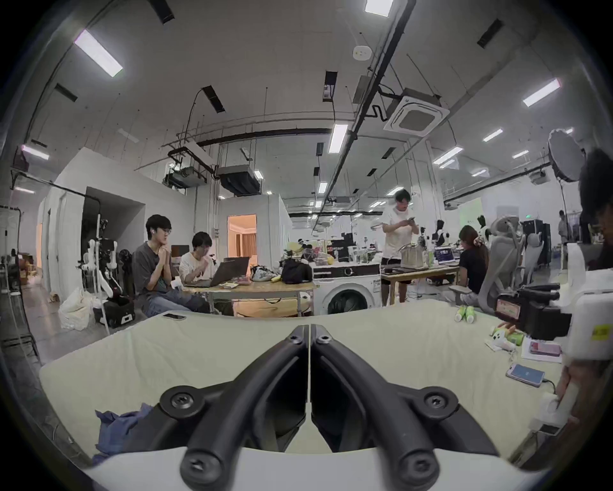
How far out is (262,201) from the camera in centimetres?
632.2

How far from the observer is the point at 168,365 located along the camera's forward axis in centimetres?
43.2

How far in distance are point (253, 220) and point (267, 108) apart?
12.802ft

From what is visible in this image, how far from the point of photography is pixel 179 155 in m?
4.050

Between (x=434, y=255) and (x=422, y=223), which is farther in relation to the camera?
(x=422, y=223)

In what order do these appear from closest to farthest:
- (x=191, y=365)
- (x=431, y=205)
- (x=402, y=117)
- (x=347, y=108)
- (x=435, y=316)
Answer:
(x=191, y=365), (x=435, y=316), (x=402, y=117), (x=347, y=108), (x=431, y=205)

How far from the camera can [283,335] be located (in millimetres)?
817

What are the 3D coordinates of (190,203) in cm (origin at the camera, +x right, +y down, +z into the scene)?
(-409.1, -149.3, 544.0)

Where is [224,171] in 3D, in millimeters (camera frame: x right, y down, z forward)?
(-2438, -2231, 4788)

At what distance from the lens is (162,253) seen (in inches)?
49.00

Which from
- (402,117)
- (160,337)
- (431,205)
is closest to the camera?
(160,337)

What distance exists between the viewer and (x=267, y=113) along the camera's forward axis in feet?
14.665

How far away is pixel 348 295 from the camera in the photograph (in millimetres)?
1448

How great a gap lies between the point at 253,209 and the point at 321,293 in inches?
218.19

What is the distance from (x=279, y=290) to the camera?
120.1 cm

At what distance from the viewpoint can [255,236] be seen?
6528 millimetres

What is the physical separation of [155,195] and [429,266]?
6145mm

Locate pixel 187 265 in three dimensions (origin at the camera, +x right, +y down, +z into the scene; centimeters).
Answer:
(-116.2, 18.3, 152.7)

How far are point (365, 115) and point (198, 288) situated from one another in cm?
397.8

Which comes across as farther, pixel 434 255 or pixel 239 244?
pixel 239 244

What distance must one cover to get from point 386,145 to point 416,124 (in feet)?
14.020

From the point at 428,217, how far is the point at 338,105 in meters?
4.857

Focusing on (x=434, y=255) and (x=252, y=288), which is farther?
(x=434, y=255)
